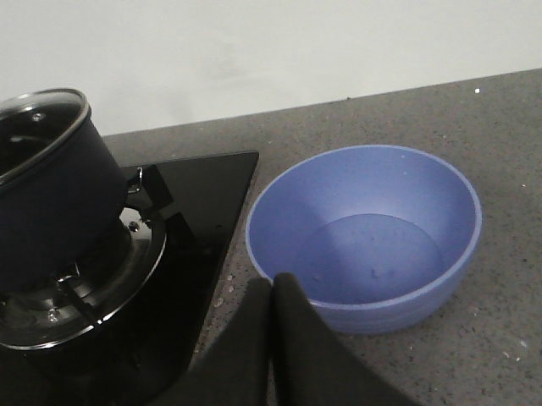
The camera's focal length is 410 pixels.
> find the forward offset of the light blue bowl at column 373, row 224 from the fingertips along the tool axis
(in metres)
0.20m.
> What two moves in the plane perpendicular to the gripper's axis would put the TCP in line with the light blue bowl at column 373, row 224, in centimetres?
8cm right; 7cm down.
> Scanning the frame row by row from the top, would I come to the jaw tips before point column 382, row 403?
Yes.
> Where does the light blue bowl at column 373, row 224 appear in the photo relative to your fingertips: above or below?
Above.
